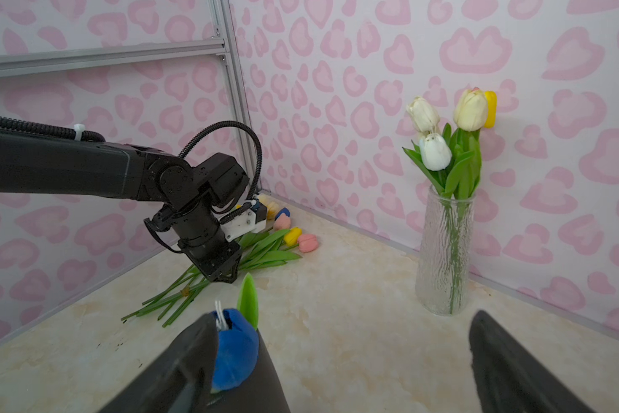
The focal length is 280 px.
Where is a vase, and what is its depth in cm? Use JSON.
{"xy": [443, 268], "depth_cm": 43.8}
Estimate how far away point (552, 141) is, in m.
0.412
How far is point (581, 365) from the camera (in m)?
0.384
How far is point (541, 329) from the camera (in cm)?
43.1
